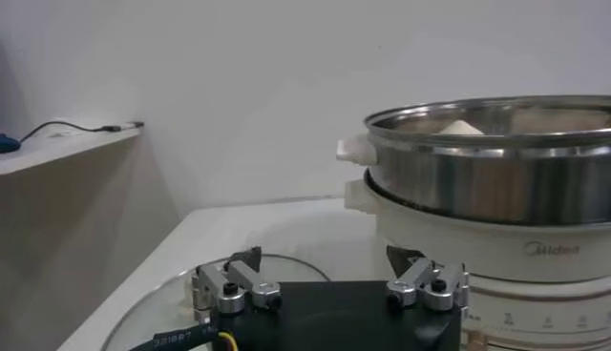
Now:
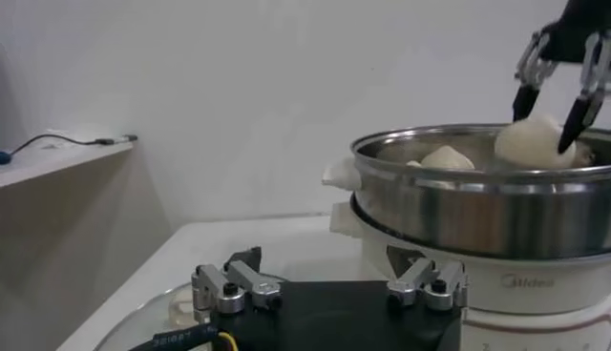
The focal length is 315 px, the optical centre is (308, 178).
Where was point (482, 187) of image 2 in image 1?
[502, 152]
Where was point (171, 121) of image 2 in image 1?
[176, 106]
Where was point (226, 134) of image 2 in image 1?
[233, 119]
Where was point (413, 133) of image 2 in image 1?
[427, 109]
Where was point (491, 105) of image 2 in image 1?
[502, 81]
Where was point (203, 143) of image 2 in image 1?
[210, 128]
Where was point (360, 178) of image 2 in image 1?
[375, 152]
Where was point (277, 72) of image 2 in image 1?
[282, 54]
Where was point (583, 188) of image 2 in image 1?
[608, 150]
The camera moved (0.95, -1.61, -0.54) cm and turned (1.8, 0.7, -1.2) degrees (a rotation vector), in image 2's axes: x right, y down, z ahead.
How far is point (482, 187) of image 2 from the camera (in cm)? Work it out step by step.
In image 1: (502, 152)
Lens distortion: small
Corrected for the turn = (502, 152) rotated by (-1.8, -0.7, 1.2) degrees = (497, 166)
Parallax in y = 166 - 187 = -21 px
Pixels from centre = 166 - 178 = -12 px
Depth = (focal length * move down - pixels from centre * move ahead) / parallax = (315 * (-1.61) - (-12) * (-0.54)) / (-21) = (-507.15 - 6.48) / (-21) = -513.63 / (-21) = 24.5 cm
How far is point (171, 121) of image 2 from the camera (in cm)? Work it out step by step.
In image 1: (176, 106)
Lens distortion: small
Corrected for the turn = (176, 106) rotated by (-1.8, -0.7, 1.2) degrees = (174, 113)
Parallax in y = 113 - 121 = -8 px, too small to triangulate
Depth ~ 70.2 cm
